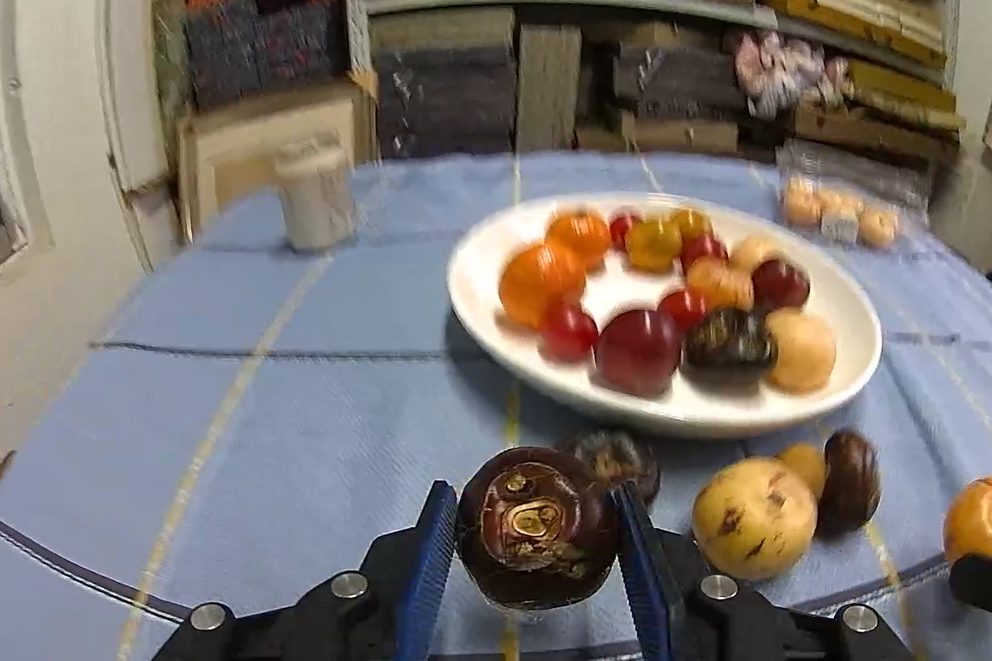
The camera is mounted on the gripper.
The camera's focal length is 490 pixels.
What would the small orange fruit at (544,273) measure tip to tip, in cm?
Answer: 4.8
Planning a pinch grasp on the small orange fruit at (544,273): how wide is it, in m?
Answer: 0.031
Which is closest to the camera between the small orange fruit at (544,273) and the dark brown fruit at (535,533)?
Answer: dark brown fruit
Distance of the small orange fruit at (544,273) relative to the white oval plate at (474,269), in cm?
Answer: 5.6
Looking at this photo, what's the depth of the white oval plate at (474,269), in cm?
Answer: 28.1
